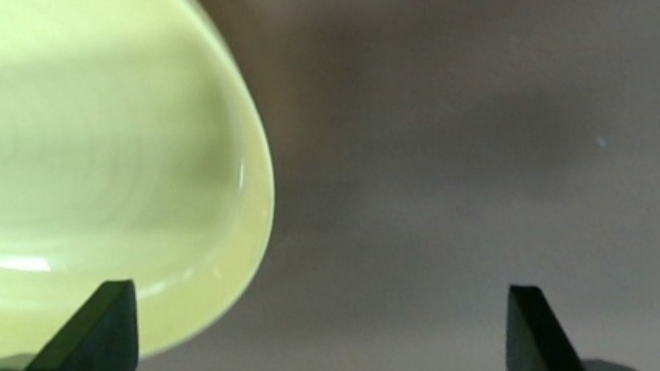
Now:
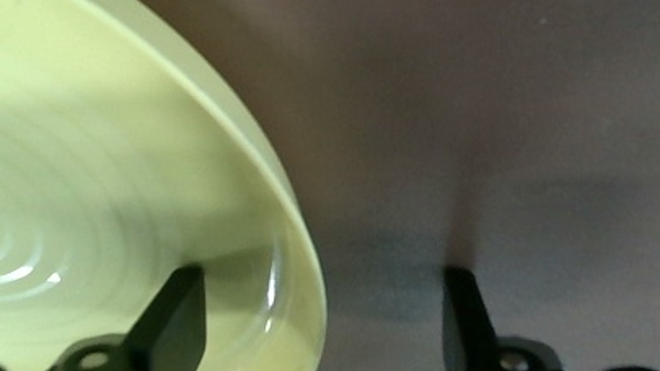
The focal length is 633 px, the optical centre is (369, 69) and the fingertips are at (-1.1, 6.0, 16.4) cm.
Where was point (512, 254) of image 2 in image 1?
[452, 160]
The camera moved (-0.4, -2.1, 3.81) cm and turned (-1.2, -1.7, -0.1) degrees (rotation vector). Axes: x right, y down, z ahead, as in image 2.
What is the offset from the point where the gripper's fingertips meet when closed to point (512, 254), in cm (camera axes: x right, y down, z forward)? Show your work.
In image 1: (452, 160)
Lens distortion: small
With the camera's turn undone = (452, 160) rotated by (1.2, 1.7, 0.1) degrees = (471, 147)
Shift in y = 147 - 254 = -107 px
Pixels from centre = 147 - 69 = 78 px
Depth = (focal length × move down - pixels from centre × move ahead) / shift = (633 × (-2.1) - 78 × 3.81) / (-107) = (-1329.3 - 297.18) / (-107) = -1626.48 / (-107) = 15.2 cm
Right of the camera = (x - centre x) × depth / focal length = (512 - 369) × 15.2 / 633 = 3.4 cm
Down from the camera = (y - centre y) × depth / focal length = (254 - 69) × 15.2 / 633 = 4.4 cm
Offset = (right, down, depth) - fingertips = (3.4, 4.4, 15.2) - (-1.1, 6.0, 16.4) = (4.5, -1.6, -1.2) cm
Between the fingers? maybe
